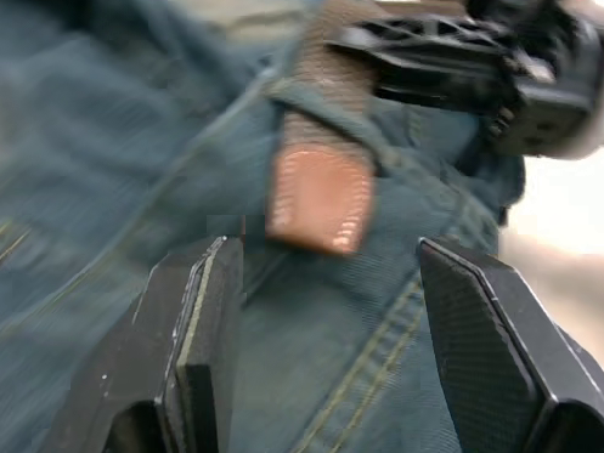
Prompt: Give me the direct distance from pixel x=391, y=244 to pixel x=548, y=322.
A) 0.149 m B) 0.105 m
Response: B

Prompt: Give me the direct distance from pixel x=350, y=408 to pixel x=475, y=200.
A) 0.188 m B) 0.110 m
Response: B

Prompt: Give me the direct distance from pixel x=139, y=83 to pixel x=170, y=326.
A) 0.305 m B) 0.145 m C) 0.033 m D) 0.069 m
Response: B

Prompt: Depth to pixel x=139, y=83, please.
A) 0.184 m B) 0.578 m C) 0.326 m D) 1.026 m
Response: A

